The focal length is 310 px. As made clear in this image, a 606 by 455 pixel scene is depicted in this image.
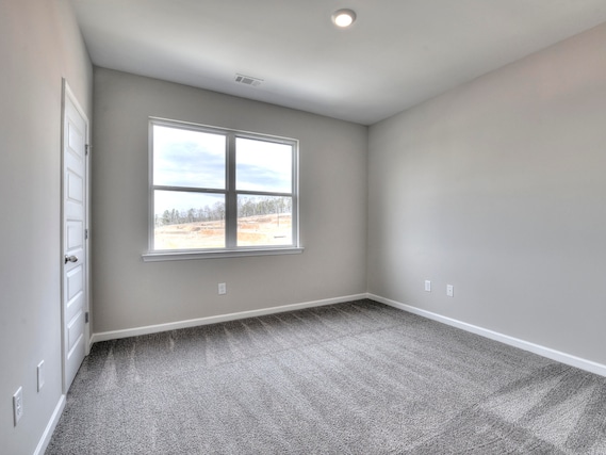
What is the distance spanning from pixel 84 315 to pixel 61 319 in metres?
0.85

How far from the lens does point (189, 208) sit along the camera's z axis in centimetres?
349

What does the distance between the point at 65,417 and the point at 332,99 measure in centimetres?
374

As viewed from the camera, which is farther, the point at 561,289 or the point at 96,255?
the point at 96,255

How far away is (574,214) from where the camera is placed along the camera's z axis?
240 cm

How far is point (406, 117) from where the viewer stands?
13.1 ft

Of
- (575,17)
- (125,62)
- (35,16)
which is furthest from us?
(125,62)

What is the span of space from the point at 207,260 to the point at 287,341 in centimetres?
129

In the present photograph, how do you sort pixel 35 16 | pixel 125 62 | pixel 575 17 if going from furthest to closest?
1. pixel 125 62
2. pixel 575 17
3. pixel 35 16

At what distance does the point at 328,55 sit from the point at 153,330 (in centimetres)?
323

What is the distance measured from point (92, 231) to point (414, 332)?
3377 mm

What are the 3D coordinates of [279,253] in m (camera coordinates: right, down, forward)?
(-0.29, 0.33, 3.97)

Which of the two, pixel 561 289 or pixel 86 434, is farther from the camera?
pixel 561 289

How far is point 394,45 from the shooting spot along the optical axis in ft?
8.45

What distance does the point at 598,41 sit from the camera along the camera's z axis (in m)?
2.26

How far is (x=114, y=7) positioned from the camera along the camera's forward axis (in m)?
2.26

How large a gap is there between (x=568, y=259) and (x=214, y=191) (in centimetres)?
351

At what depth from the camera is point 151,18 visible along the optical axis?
235 centimetres

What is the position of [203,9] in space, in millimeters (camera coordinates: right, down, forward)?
(-702, -1563, 2227)

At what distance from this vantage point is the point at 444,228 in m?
3.48

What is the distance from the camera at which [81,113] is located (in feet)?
8.35

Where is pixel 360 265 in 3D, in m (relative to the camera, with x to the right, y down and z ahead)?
(0.89, 0.59, 4.64)

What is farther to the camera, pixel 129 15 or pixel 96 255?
pixel 96 255
